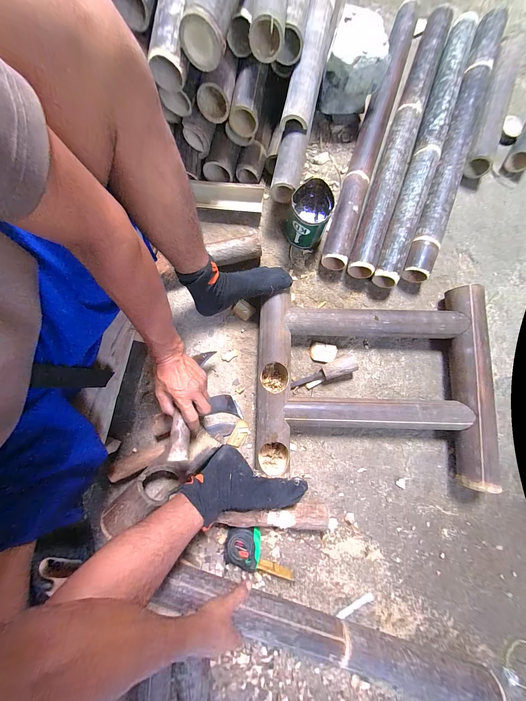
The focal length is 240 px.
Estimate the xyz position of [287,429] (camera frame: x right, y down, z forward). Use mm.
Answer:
(54, 174, 538)

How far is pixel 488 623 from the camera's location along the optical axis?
0.52 m

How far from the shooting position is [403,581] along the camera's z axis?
0.53 m

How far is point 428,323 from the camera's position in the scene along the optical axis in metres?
0.55

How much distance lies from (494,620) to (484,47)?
1.36 meters

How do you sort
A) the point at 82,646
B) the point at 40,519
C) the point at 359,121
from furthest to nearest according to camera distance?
the point at 359,121, the point at 40,519, the point at 82,646

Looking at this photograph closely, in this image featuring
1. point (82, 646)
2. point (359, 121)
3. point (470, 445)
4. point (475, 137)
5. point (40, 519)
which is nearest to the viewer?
point (82, 646)

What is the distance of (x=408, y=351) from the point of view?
60.2 cm

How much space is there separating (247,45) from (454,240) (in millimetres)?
629

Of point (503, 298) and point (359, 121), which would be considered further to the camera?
point (359, 121)

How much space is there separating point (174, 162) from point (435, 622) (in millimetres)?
985

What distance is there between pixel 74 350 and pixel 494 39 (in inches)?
48.14

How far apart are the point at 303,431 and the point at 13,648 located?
0.49 metres

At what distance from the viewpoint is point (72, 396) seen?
386 mm

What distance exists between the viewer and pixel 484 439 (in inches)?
19.96

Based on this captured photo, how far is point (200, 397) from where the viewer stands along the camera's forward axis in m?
0.46

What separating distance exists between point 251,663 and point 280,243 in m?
0.95

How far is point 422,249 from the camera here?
0.57 meters

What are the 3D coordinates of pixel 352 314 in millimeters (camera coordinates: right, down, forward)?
(204, -83, 557)

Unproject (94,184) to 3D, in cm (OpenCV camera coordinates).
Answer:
(-16.3, -16.0, 23.7)

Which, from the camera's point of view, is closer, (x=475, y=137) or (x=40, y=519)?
(x=40, y=519)

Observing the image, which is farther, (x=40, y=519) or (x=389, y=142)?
(x=389, y=142)

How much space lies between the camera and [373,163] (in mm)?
636
